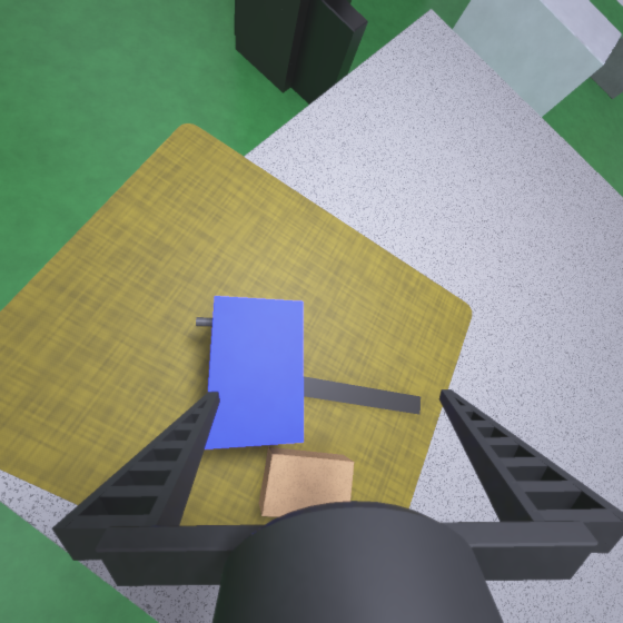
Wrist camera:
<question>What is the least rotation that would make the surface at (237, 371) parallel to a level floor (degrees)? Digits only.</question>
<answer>0</answer>
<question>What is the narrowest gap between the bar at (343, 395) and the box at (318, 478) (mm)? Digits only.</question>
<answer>58</answer>
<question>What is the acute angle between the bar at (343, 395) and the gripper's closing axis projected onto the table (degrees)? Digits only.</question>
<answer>10</answer>
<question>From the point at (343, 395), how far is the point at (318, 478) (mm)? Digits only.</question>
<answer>92</answer>
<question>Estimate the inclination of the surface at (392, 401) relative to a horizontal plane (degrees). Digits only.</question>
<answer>0</answer>
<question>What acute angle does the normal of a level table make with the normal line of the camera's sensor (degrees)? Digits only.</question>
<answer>20</answer>
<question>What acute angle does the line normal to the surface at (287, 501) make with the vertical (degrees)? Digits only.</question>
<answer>0</answer>
